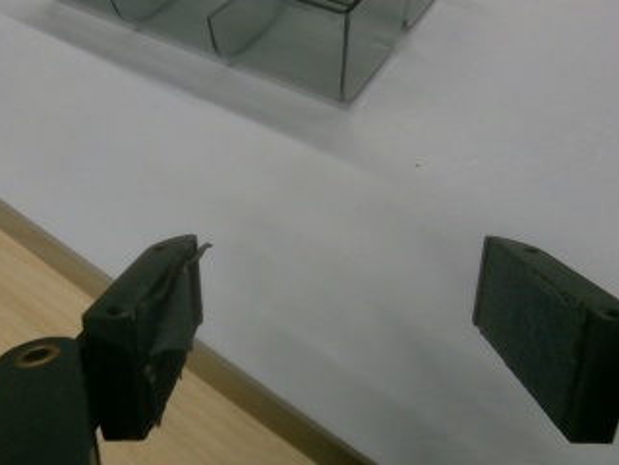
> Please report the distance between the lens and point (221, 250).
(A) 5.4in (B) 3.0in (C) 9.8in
(A) 5.4in
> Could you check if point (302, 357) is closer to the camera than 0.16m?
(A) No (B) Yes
(B) Yes
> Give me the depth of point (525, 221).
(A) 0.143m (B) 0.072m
(A) 0.143m
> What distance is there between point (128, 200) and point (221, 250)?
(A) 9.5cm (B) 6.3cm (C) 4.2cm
(C) 4.2cm
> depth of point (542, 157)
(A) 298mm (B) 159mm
(B) 159mm
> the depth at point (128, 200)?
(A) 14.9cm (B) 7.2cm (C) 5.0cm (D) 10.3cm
(A) 14.9cm
